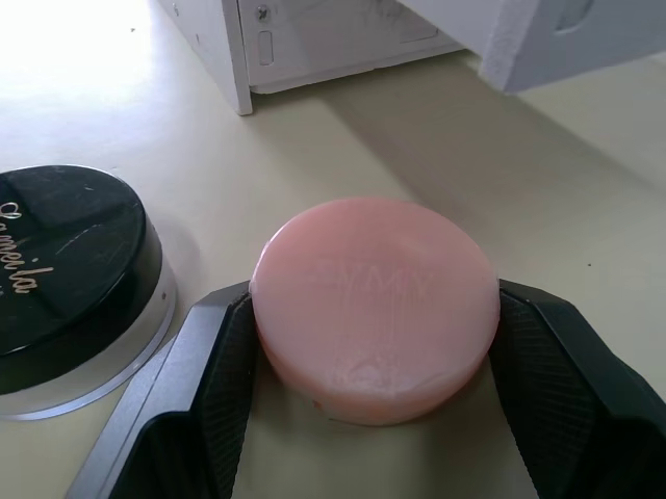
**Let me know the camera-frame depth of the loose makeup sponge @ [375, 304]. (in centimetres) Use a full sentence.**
From the lens, the loose makeup sponge @ [375, 304] is about 8.6 cm away.

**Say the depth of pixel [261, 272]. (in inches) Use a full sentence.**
The camera sees pixel [261, 272] at a depth of 3.7 in.

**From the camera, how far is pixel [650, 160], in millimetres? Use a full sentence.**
The distance between the lens and pixel [650, 160] is 146 mm.

